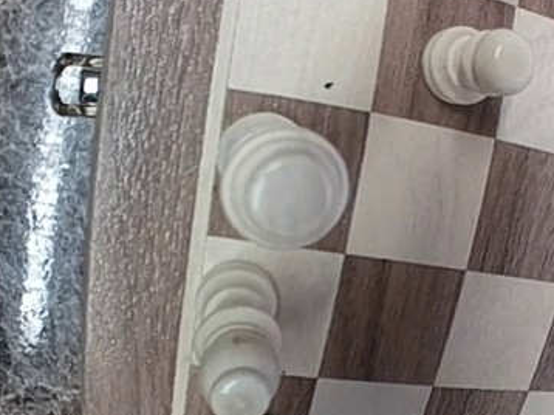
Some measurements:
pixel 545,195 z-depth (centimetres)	11.4
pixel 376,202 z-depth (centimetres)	11.1
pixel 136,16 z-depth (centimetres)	9.9
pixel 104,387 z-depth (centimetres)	11.4
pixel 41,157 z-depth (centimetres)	12.6
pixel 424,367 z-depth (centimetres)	12.1
